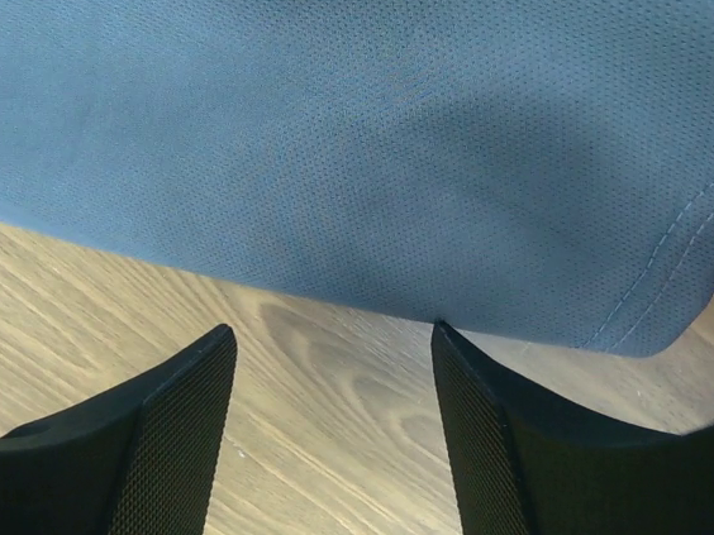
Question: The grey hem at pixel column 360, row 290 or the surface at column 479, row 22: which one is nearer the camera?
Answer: The surface at column 479, row 22.

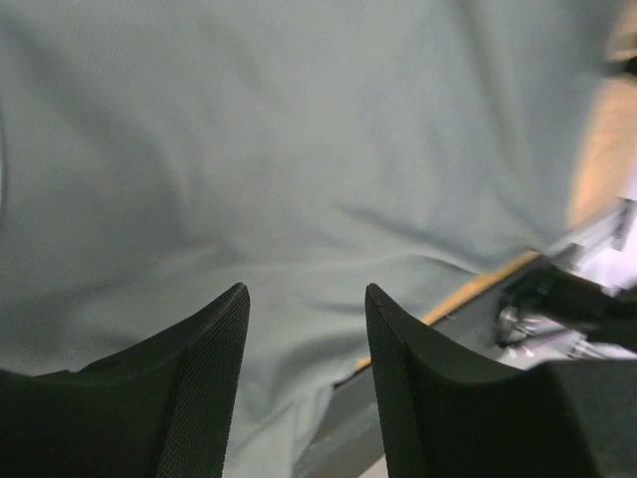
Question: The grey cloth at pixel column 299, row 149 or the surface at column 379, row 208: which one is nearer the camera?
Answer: The grey cloth at pixel column 299, row 149.

